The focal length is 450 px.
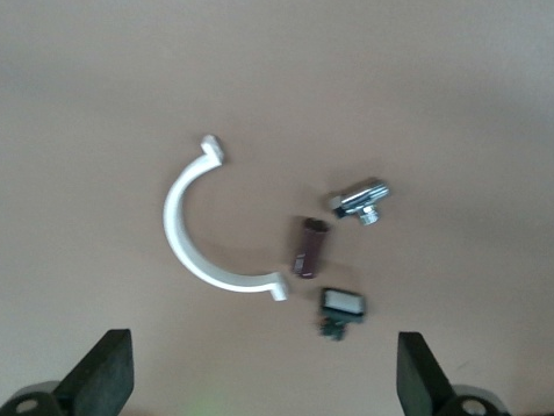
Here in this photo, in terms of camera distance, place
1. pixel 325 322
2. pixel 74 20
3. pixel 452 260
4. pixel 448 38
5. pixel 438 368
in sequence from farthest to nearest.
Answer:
1. pixel 325 322
2. pixel 452 260
3. pixel 74 20
4. pixel 448 38
5. pixel 438 368

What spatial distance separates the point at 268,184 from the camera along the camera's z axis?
48.2 centimetres

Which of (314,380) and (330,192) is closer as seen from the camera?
(330,192)

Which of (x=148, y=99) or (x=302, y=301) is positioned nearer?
(x=148, y=99)

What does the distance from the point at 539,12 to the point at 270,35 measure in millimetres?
245

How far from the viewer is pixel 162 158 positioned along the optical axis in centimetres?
48.2

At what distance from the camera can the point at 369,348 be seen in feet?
1.83

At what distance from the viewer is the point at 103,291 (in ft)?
1.85

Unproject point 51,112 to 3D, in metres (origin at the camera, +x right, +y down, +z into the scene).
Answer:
(-0.236, -0.101, 0.473)

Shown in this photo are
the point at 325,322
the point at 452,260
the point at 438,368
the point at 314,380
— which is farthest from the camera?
the point at 314,380

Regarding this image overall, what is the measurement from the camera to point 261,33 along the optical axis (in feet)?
1.37

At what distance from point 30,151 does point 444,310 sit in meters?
0.50

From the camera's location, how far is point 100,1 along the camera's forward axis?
42.2 centimetres

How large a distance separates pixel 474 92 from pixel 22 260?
1.789 feet

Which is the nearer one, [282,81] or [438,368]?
[438,368]

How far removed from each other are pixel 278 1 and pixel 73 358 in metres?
0.52

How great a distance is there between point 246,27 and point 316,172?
0.16 m

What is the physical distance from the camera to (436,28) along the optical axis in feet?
1.31

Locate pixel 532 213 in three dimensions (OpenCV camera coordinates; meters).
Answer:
(0.270, 0.006, 0.464)

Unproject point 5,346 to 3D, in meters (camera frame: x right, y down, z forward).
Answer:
(-0.362, 0.185, 0.619)

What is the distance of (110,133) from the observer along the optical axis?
1.563 feet

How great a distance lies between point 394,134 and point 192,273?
0.922 ft

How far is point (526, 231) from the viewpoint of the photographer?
473 millimetres
